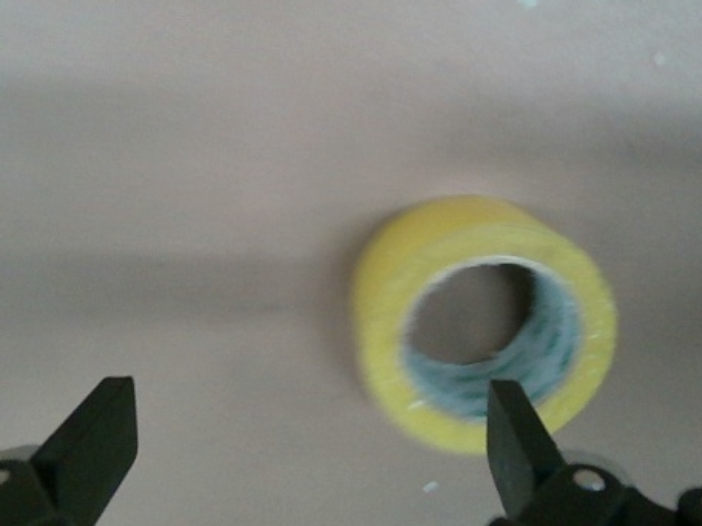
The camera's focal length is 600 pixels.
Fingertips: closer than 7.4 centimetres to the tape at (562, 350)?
No.
